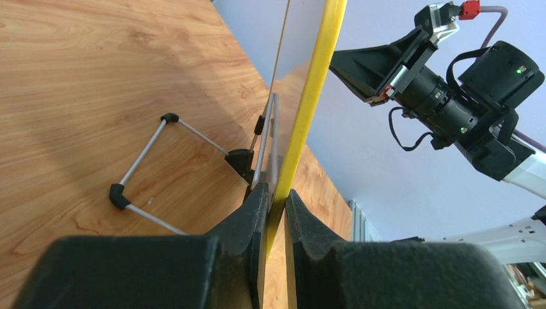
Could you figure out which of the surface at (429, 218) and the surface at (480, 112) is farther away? the surface at (429, 218)
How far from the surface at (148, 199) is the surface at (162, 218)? 0.024 m
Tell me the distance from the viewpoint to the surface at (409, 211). 0.815 m
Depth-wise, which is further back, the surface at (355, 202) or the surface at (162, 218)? the surface at (355, 202)
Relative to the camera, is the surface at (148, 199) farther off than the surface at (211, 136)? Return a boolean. false
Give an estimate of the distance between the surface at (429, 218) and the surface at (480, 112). 0.540 m
